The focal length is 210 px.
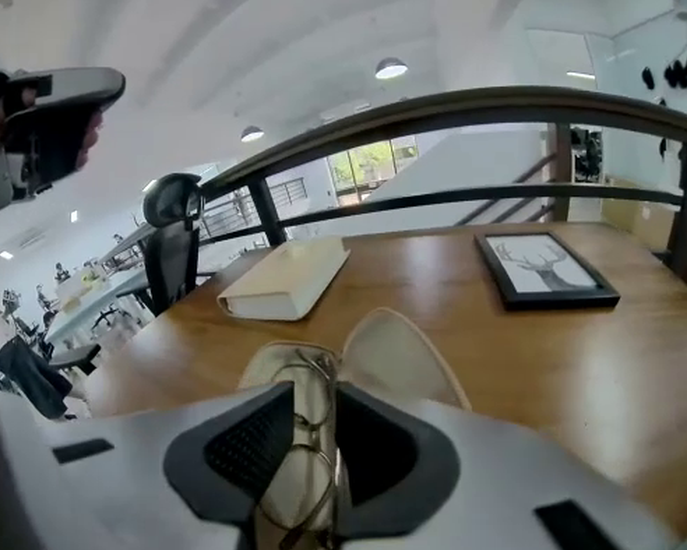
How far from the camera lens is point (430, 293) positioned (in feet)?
0.859

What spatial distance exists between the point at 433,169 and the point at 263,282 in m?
1.826

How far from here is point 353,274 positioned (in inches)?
13.95

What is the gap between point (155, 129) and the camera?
2.980 m

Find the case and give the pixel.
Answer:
(263, 370)

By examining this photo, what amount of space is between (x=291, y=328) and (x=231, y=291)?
123 mm

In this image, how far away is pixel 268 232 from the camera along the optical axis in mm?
691

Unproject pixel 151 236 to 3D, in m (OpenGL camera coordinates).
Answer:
(-0.464, 0.096, -0.387)

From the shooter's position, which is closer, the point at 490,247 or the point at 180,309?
the point at 490,247

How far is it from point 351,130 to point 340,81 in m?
5.554

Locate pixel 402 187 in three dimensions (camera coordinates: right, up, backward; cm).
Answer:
(53.5, 76.6, -178.3)

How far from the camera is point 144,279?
97.3 cm

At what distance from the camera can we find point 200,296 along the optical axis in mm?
430

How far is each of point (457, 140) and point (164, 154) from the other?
18.622 ft

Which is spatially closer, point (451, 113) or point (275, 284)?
point (275, 284)

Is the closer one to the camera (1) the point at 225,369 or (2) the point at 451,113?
(1) the point at 225,369

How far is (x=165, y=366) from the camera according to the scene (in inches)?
8.99

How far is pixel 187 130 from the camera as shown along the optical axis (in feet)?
11.597
